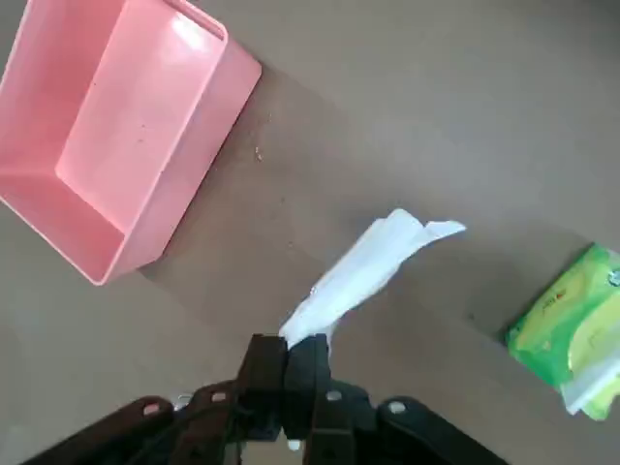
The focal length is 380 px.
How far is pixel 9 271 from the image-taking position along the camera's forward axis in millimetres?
625

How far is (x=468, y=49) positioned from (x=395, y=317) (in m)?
0.298

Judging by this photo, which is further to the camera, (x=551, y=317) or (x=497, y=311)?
(x=497, y=311)

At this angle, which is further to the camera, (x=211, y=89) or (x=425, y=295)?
(x=425, y=295)

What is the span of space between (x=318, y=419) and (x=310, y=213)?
37.0 centimetres

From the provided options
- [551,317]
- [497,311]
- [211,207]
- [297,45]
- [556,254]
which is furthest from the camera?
[211,207]

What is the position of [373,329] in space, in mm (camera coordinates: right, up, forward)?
(72, -112, 449)

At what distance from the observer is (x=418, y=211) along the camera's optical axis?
0.416 m

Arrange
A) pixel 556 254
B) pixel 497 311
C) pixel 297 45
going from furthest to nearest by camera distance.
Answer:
1. pixel 297 45
2. pixel 497 311
3. pixel 556 254

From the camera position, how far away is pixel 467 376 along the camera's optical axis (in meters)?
0.423

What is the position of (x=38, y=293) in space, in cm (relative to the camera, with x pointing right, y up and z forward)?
(-45.2, -9.3, 61.1)

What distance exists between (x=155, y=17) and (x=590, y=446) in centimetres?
71.3

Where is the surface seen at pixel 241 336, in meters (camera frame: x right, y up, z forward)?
(-0.096, -0.135, 0.505)

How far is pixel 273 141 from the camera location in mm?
456

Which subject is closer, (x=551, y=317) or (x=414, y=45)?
(x=551, y=317)

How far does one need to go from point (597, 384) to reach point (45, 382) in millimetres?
776

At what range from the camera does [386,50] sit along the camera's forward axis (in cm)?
40.4

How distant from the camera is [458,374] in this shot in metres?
0.425

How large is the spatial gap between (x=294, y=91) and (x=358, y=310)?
0.271 m

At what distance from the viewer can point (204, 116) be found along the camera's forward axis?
1.294 ft

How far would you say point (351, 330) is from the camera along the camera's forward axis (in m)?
0.457

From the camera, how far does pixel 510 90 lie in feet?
1.227

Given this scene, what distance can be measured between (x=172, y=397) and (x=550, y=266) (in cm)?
52.7
